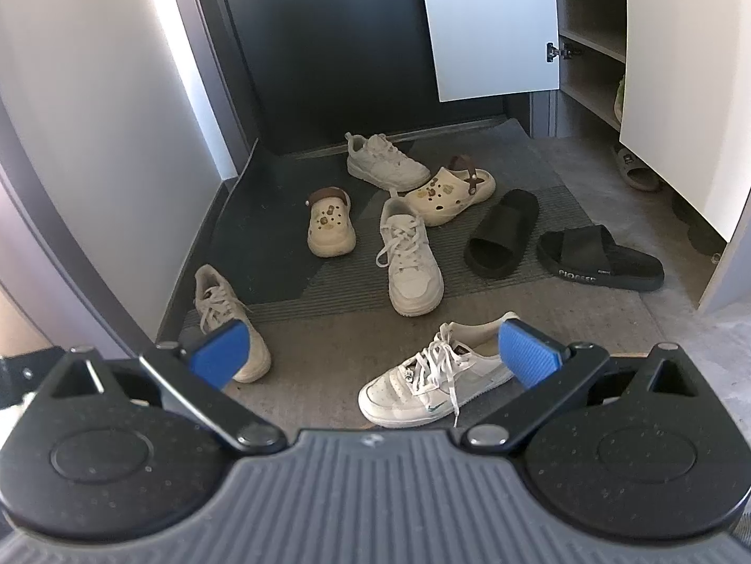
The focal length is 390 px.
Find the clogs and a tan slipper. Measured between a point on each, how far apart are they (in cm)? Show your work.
Clogs: pixel (332, 224), depth ≈ 90.1 cm
Tan slipper: pixel (637, 169), depth ≈ 91.8 cm
Offset across the image ≈ 85.1 cm
Depth offset = 91.8 − 90.1 = 1.7 cm
Total distance = √(offset across the image² + depth offset²) = √(85.1² + 1.7²) = 85.1 cm
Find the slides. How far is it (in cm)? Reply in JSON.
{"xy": [503, 232], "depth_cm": 78.4}
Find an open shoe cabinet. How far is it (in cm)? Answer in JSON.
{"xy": [590, 8], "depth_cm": 88.7}
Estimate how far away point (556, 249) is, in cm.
75.9
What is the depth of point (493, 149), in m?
1.16
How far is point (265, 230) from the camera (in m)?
1.05
